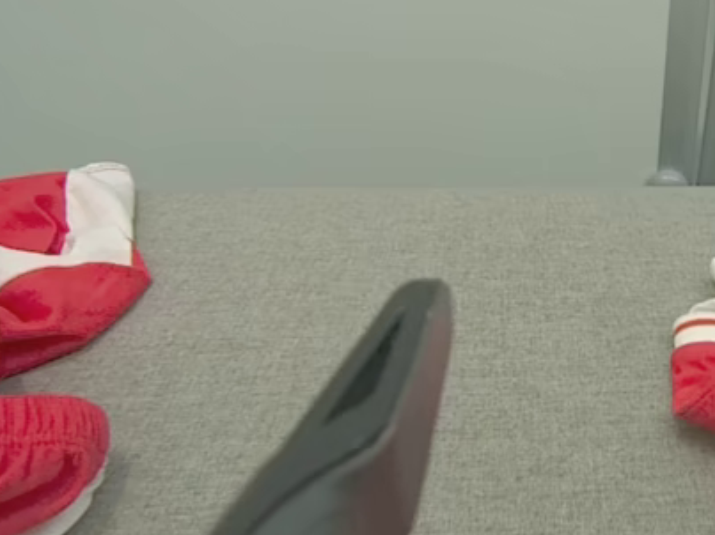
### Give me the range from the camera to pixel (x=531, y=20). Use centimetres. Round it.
67 cm

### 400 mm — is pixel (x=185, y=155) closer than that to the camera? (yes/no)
No

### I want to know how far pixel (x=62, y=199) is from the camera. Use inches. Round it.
17 in

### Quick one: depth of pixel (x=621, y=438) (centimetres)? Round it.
26 cm

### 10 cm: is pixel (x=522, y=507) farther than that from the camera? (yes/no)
Yes

